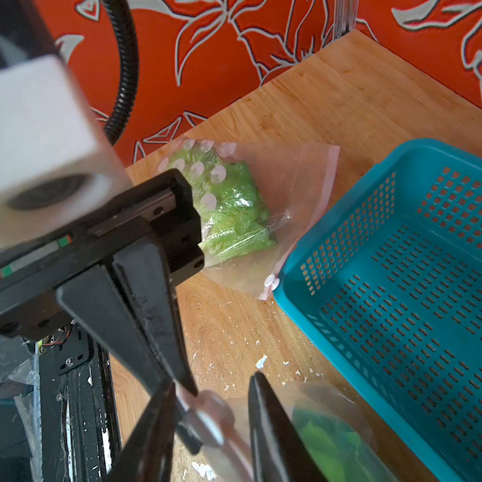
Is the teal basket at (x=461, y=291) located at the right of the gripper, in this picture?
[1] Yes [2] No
1
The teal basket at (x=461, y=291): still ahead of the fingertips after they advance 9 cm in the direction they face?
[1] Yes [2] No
1
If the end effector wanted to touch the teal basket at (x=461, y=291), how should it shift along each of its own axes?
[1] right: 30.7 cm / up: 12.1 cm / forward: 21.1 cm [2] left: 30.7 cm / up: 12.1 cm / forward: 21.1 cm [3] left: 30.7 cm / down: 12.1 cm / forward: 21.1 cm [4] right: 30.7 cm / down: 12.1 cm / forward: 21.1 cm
4
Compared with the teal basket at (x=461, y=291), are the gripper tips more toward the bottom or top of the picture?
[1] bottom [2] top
1
